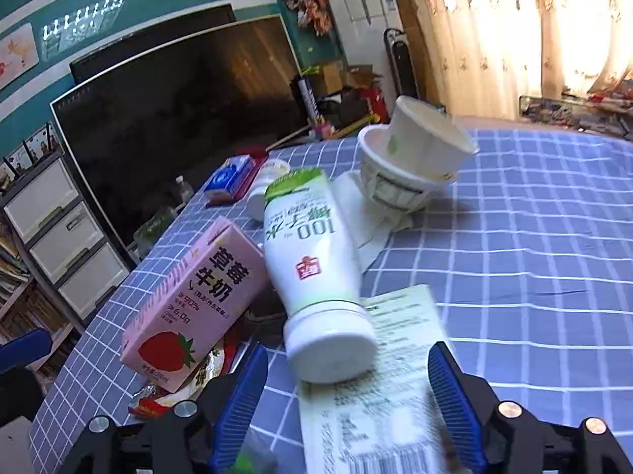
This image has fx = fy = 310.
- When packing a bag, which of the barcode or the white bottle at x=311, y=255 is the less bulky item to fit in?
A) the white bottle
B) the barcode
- B)
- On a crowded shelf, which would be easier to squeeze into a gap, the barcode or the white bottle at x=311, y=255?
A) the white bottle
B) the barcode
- B)
